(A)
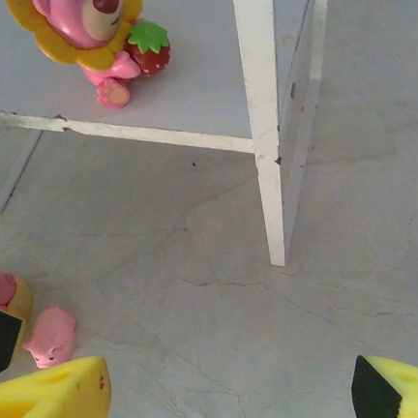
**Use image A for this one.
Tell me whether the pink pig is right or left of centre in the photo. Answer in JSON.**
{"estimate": "left"}

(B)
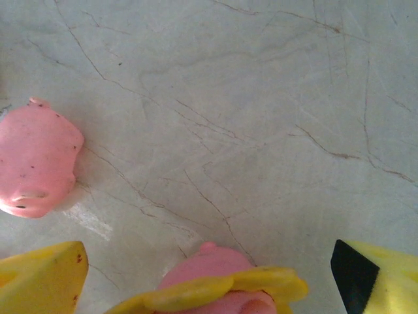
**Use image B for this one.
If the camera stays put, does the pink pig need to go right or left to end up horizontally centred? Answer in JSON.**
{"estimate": "right"}

